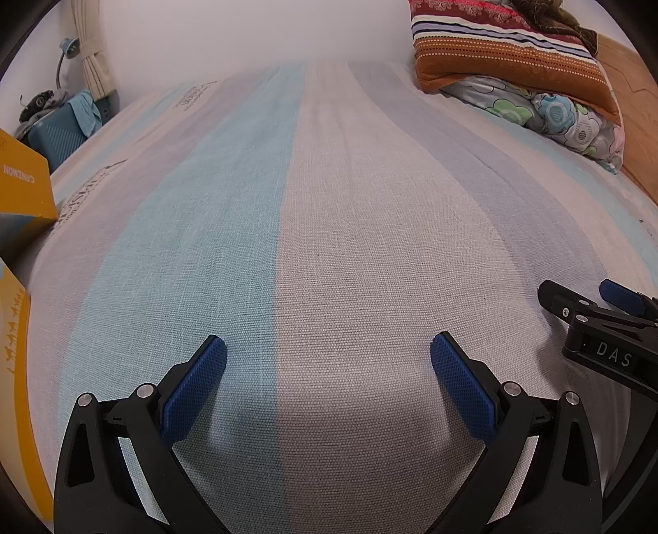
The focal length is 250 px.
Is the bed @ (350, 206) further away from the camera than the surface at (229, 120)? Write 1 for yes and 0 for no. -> 0
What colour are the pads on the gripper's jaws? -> Dark blue
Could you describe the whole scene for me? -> A bed with a striped cover fills most of the view, with pillows piled up at the far right. Black gripper jaws with blue pads reach in from the bottom, and part of another dark device marked DAS shows on the right. Along the left there are yellow-orange boxes, with a blue-grey item and some cloth further back near a pale curtain.
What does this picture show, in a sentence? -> It shows a close view over a bed with a striped cover and some pillows, with black gripper jaws in the foreground.
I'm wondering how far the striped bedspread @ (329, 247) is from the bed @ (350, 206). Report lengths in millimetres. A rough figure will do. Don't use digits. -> forty-three millimetres
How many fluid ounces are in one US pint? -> There are 16 US fluid ounces in one US pint.
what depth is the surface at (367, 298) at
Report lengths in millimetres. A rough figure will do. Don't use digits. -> one hundred nineteen millimetres
